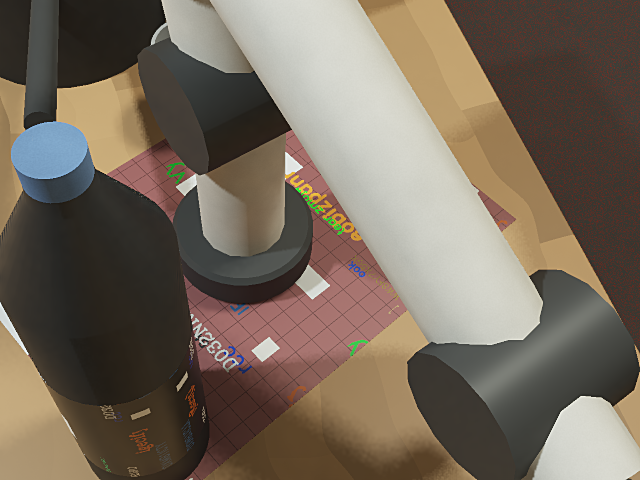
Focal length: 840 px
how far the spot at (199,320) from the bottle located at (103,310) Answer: 0.274 m.
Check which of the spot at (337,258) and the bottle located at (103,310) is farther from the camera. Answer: The spot at (337,258).
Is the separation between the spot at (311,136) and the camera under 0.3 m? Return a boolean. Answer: False
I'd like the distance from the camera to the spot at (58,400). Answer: 0.458 m.
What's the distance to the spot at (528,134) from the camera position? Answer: 1.814 m.
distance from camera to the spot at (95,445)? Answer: 0.496 m.
